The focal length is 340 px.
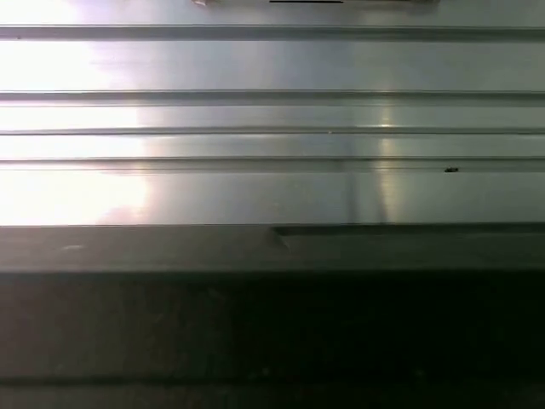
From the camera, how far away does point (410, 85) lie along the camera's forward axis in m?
0.203

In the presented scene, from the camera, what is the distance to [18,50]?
0.201 m

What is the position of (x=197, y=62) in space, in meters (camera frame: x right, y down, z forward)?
(-0.044, -0.087, 0.201)

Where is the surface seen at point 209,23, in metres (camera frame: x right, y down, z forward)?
(-0.037, -0.111, 0.201)

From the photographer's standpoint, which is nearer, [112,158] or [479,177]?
[112,158]

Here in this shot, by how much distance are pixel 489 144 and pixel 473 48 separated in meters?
0.060

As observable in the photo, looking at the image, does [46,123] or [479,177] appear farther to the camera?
[479,177]

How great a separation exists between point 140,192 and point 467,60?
0.218m

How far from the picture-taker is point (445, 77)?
20.4 centimetres

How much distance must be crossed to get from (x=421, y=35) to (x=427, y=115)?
0.160 feet

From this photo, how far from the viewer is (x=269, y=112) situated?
0.203m

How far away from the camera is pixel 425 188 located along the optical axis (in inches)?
10.26

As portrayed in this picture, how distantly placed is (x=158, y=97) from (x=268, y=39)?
0.245ft

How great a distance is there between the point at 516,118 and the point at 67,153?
0.909 feet

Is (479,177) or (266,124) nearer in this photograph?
(266,124)

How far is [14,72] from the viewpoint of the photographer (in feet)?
0.658

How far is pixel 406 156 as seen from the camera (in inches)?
8.36

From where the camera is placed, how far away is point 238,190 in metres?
0.217

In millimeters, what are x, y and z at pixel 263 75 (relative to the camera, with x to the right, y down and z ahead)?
(-4, -79, 202)

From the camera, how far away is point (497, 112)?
0.206 meters

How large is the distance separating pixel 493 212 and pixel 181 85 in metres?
0.265
